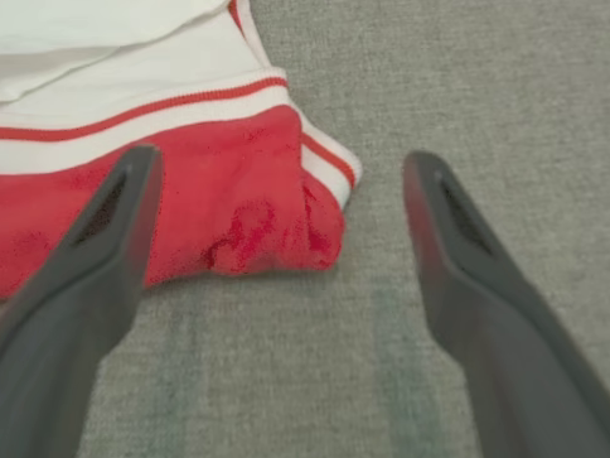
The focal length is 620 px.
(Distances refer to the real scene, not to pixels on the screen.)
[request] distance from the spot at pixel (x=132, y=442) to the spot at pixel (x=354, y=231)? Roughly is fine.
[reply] 7 cm
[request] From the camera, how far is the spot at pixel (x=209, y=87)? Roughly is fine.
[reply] 17 cm
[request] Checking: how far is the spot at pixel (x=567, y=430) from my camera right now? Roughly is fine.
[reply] 7 cm
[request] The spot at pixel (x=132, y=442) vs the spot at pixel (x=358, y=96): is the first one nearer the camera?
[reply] yes
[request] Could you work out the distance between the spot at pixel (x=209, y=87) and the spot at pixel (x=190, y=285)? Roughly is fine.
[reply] 5 cm
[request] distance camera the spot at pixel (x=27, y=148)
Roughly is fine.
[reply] 17 cm
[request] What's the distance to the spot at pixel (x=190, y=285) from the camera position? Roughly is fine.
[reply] 16 cm
